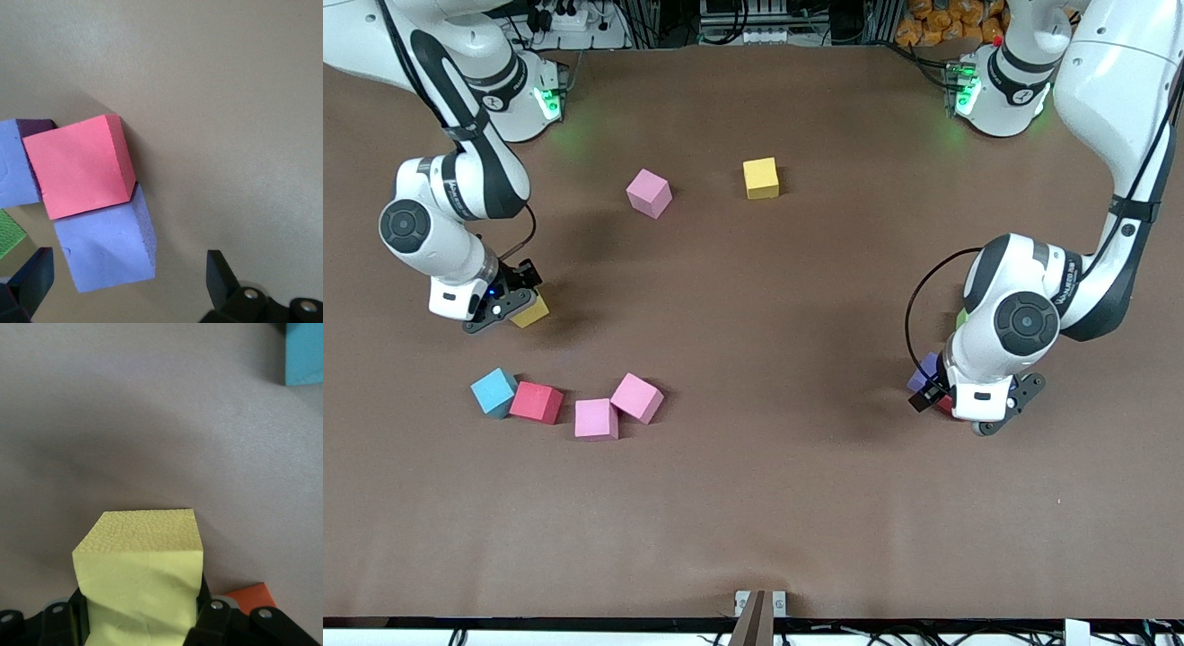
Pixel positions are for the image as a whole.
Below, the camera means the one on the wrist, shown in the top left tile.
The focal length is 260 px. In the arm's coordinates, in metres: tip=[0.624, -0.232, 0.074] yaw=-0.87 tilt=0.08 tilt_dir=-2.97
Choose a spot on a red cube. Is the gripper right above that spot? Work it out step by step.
Red cube: at (80, 164)
Spot straight below the gripper: (133, 247)
Offset right in the image ≈ -0.033 m
Offset up in the image ≈ 0.060 m
Image right, in the arm's axes = (cos(yaw), sin(yaw)) = (cos(-0.87), sin(-0.87)) = (0.645, -0.764)
Image up, in the arm's axes = (-sin(yaw), cos(yaw)) = (0.764, 0.645)
Move = offset right · image right + offset up · image up = -0.033 · (0.645, -0.764) + 0.060 · (0.764, 0.645) = (0.025, 0.064) m
New position = tip + move = (0.624, -0.232) + (0.025, 0.064) = (0.649, -0.168) m
Length of the move = √(0.025² + 0.064²) = 0.069 m
Lined up (within 0.02 m)? 0.069 ≥ 0.02, so no
